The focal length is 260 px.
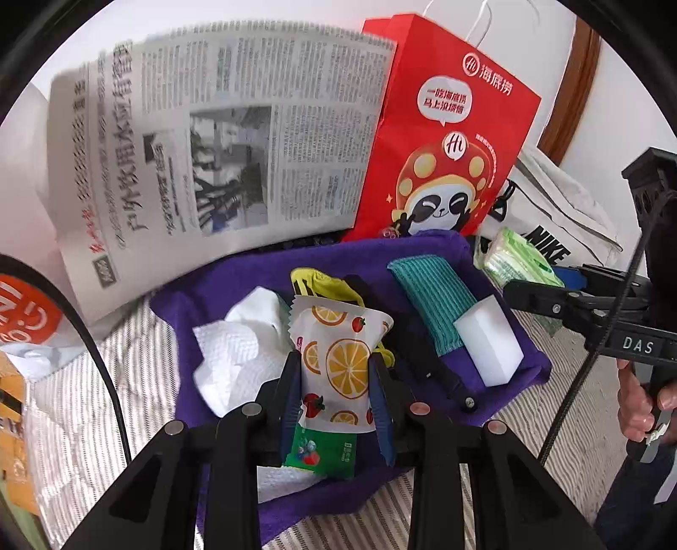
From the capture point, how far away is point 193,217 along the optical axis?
0.176m

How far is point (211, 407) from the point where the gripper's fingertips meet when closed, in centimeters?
9.9

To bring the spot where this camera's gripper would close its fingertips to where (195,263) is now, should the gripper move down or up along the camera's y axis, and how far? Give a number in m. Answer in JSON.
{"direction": "up", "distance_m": 0.059}

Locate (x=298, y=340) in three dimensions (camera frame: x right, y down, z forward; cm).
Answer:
(-1.6, 2.2, 11.6)

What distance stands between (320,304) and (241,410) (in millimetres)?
64

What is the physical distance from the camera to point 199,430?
70 mm

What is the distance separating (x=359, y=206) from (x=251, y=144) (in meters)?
0.129

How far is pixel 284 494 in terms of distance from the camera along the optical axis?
0.131m

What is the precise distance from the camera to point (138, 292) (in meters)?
0.147

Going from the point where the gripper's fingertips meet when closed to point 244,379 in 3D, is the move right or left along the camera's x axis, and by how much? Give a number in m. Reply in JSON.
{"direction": "left", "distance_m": 0.053}

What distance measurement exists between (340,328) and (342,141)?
0.527ft

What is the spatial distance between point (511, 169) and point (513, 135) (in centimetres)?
6.5

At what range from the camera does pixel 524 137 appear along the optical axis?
23.1 centimetres

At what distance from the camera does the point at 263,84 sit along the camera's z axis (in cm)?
13.3

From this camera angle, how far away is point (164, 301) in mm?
187

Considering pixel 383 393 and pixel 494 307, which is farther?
pixel 494 307

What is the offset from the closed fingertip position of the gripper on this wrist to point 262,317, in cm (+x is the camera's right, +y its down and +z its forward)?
(-5.0, -1.7, 4.8)

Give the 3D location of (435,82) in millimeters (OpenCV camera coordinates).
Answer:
(91, -189, 162)

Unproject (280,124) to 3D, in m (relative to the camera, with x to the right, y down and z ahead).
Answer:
(-0.040, -0.127, 0.162)

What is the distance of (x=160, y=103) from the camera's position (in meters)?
0.109

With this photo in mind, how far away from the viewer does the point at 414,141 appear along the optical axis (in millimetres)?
212

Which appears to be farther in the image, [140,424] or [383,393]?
[140,424]

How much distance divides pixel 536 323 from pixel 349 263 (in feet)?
0.992

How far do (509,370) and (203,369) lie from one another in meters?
0.267

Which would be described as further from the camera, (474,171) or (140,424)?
(474,171)

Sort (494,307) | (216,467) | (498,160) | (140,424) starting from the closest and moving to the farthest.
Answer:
(216,467) < (140,424) < (494,307) < (498,160)

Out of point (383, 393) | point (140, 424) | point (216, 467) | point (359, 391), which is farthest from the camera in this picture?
point (140, 424)
